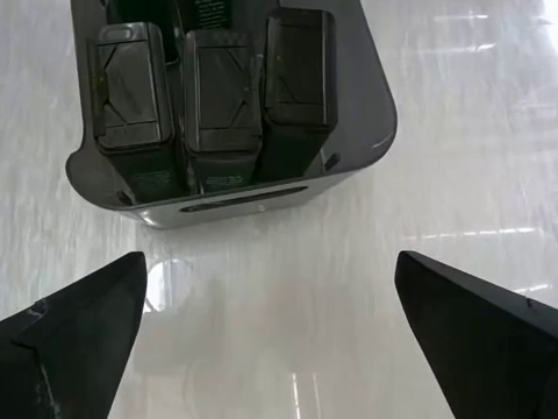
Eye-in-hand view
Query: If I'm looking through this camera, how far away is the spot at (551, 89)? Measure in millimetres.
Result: 286mm
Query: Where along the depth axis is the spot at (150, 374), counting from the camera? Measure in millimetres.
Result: 200mm
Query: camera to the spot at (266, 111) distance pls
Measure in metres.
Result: 0.154m
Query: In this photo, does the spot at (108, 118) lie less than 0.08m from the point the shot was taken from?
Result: nope
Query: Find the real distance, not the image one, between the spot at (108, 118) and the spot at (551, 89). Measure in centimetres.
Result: 30.2cm
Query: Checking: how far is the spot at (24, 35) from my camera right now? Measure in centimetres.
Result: 23.9cm
